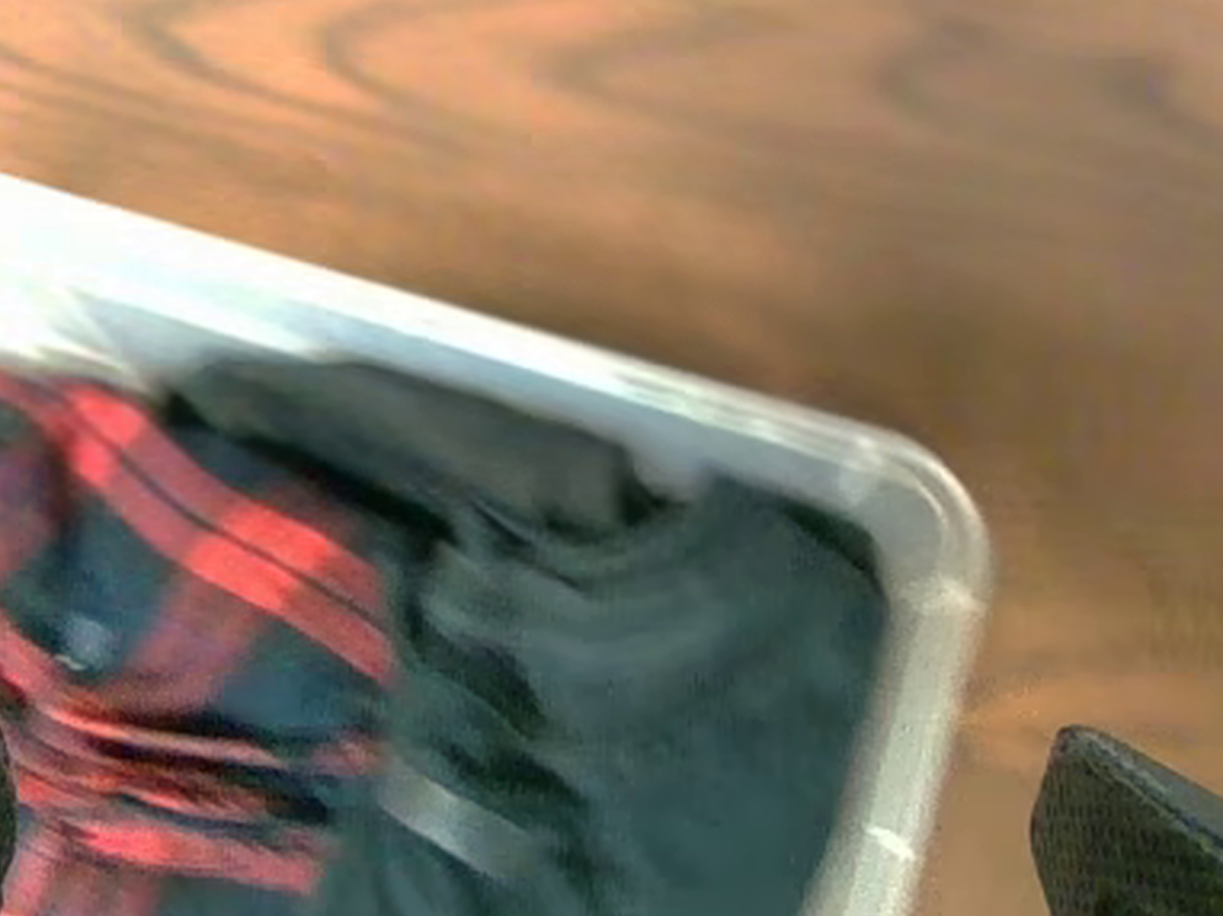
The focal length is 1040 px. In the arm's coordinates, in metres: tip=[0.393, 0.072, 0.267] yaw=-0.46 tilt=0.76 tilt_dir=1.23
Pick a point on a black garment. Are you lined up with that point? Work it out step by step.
Black garment: at (577, 859)
Going straight down, the gripper lands at: (606, 787)
Offset right in the image ≈ -0.006 m
Offset up in the image ≈ -0.017 m
Image right, in the arm's axes = (cos(yaw), sin(yaw)) = (cos(-0.46), sin(-0.46)) = (0.896, -0.444)
Image up, in the arm's axes = (-sin(yaw), cos(yaw)) = (0.444, 0.896)
Move = offset right × image right + offset up × image up = -0.006 × (0.896, -0.444) + (-0.017) × (0.444, 0.896) = (-0.013, -0.013) m
Target = tip + move = (0.393, 0.072) + (-0.013, -0.013) = (0.380, 0.059) m
Distance to move = √((-0.013)² + (-0.013)²) = 0.018 m
Lined up (within 0.02 m)? 0.018 < 0.02, so yes
